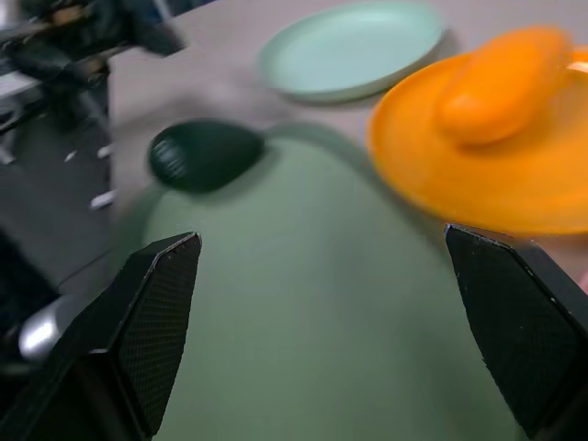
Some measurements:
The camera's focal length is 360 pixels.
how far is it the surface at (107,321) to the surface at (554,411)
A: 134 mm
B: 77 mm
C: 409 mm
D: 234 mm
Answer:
B
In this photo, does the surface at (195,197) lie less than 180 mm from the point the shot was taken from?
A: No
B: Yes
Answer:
A
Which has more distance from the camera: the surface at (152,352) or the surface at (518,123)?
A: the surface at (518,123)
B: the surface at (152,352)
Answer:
A
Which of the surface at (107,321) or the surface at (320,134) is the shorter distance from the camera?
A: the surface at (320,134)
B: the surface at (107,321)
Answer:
B
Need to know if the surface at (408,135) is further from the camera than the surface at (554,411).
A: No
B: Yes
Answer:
B
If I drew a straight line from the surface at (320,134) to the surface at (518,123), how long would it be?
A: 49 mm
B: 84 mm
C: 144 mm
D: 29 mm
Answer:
C
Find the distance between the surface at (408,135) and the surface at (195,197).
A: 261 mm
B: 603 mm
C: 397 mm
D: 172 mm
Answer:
D
